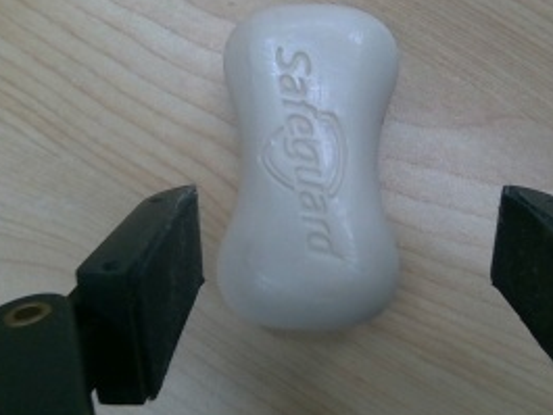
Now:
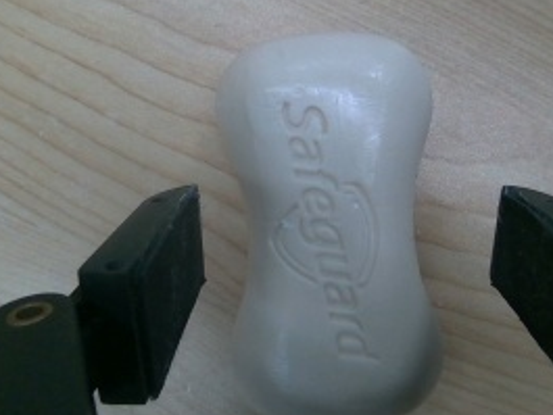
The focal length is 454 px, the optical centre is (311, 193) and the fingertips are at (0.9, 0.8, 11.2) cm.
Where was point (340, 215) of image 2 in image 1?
[317, 138]
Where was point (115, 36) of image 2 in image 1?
[144, 6]
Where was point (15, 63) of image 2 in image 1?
[59, 22]
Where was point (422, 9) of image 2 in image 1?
[398, 1]
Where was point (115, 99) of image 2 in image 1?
[139, 56]
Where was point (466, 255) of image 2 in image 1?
[421, 203]
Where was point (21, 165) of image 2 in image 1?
[53, 106]
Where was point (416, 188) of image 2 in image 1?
[383, 140]
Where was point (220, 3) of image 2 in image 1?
out of view
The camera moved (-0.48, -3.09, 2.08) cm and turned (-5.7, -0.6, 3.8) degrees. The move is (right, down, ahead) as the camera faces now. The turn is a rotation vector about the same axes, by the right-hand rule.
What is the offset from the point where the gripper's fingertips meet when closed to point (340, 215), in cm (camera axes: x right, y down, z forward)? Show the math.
In image 1: (317, 138)
Lens distortion: small
With the camera's turn undone = (317, 138) rotated by (5.7, 0.6, -3.8) degrees = (317, 91)
Parallax in y = 91 - 215 = -124 px
Pixels from centre = 91 - 193 = -102 px
Depth = (focal length × move down - pixels from centre × move ahead) / parallax = (454 × (-3.09) - (-102) × 2.08) / (-124) = (-1402.86 - (-212.16)) / (-124) = -1190.7 / (-124) = 9.6 cm
Right of the camera = (x - centre x) × depth / focal length = (340 - 311) × 9.6 / 454 = 0.6 cm
Down from the camera = (y - centre y) × depth / focal length = (215 - 193) × 9.6 / 454 = 0.5 cm
Offset = (right, down, depth) - fingertips = (0.6, 0.5, 9.6) - (0.9, 0.8, 11.2) = (-0.3, -0.3, -1.6) cm
Between the fingers? yes
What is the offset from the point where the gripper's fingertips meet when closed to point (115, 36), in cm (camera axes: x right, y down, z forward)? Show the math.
In image 1: (144, 6)
Lens distortion: small
With the camera's turn undone = (144, 6) rotated by (5.7, 0.6, -3.8) degrees = (128, -36)
Parallax in y = -36 - 36 = -72 px
Pixels from centre = -36 - 193 = -229 px
Depth = (focal length × move down - pixels from centre × move ahead) / parallax = (454 × (-3.09) - (-229) × 2.08) / (-72) = (-1402.86 - (-476.32)) / (-72) = -926.54 / (-72) = 12.9 cm
Right of the camera = (x - centre x) × depth / focal length = (115 - 311) × 12.9 / 454 = -5.6 cm
Down from the camera = (y - centre y) × depth / focal length = (36 - 193) × 12.9 / 454 = -4.5 cm
Offset = (right, down, depth) - fingertips = (-5.6, -4.5, 12.9) - (0.9, 0.8, 11.2) = (-6.5, -5.3, 1.7) cm
Between the fingers? no
